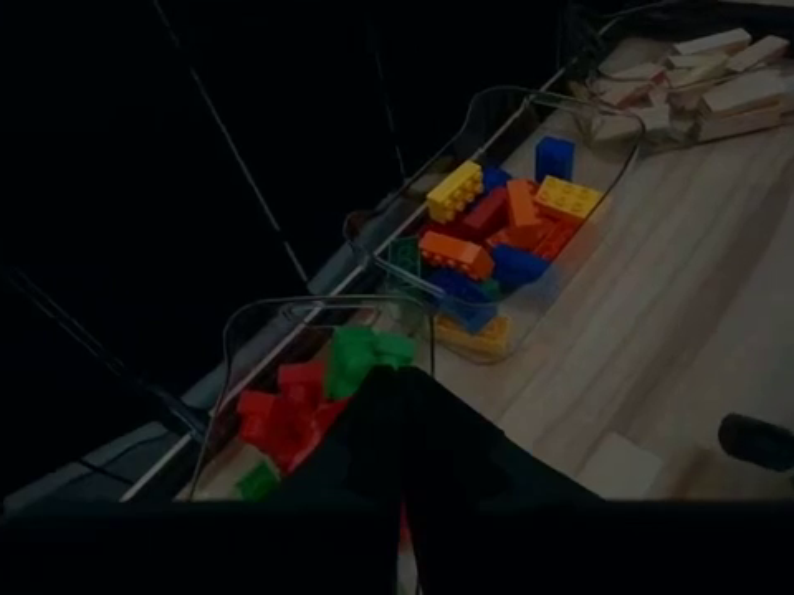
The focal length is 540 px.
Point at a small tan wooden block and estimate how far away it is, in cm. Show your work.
Position in the image: (768, 48)
Edge pixels: (727, 66), (786, 41)
Span in the image = √((786 - 727)² + (66 - 41)²) = 64 px
Real span ≈ 7.1 cm
Depth = focal length × real span / span in the image = 540 × 7.1 / 64 = 59.9 cm
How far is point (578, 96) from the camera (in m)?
0.646
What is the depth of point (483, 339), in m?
0.470
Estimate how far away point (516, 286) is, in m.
0.500
